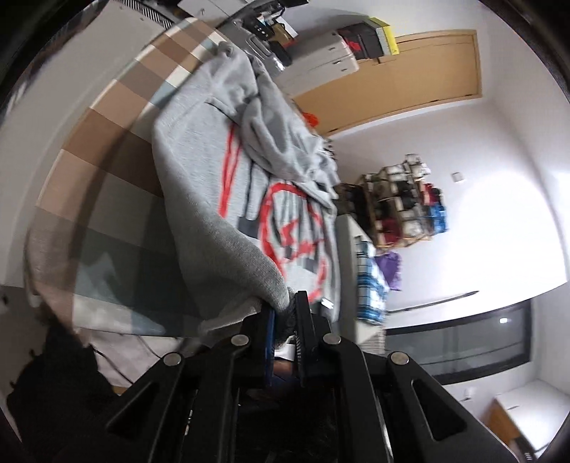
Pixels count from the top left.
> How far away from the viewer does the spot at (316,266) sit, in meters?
0.498 m
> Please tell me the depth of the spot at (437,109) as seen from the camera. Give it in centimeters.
164.7 cm
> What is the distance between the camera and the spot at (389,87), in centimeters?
157.7 cm
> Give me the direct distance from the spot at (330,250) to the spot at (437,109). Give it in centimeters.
244.8 cm
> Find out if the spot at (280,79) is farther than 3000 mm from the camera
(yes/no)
no
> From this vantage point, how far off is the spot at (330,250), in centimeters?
54.7 cm
